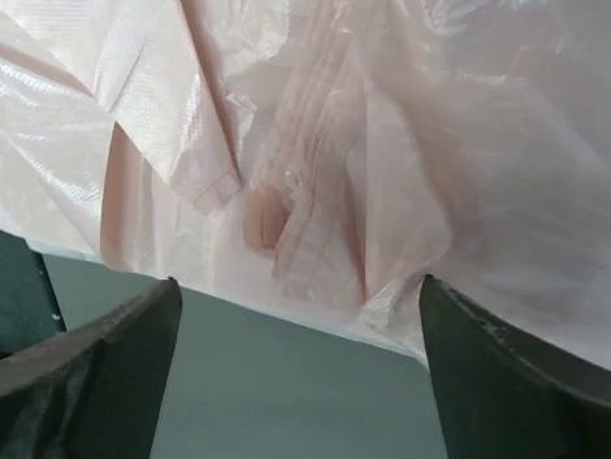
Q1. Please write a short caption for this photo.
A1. Crumpled pale pink plastic near a gripper

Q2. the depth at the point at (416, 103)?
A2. 6.0 inches.

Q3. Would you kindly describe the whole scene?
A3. A thin, wrinkled sheet of pale pink, slightly shiny plastic fills the upper part of the view, with several folds and creases. Below it is a plain grey-green surface, with a darker patch at the left edge. Two dark, blurry gripper fingers reach in from the bottom corners.

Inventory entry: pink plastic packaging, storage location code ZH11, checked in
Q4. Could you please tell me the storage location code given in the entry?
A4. The storage location code is ZH11.

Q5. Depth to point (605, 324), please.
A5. 6.9 inches.

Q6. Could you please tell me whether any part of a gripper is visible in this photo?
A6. Yes, two dark gripper fingers are visible at the bottom corners.

